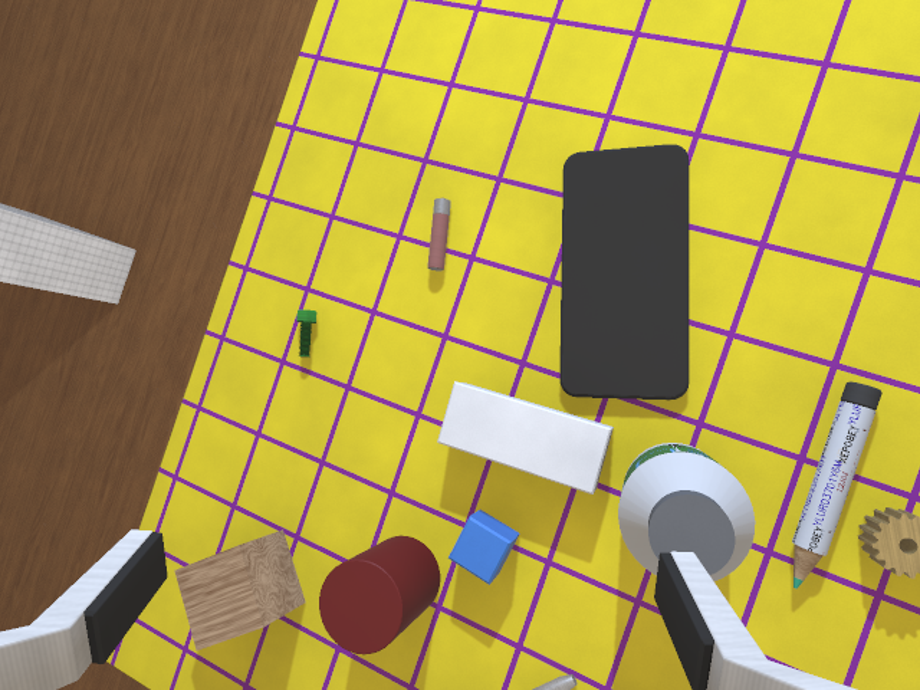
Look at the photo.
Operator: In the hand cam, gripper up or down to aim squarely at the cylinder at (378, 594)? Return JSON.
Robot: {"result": "down"}
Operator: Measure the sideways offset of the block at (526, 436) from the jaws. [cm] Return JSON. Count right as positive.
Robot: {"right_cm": 4.3}
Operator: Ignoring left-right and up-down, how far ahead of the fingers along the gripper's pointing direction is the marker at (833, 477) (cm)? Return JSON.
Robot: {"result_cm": 19.1}
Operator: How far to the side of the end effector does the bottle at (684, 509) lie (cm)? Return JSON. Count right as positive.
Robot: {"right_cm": 9.2}
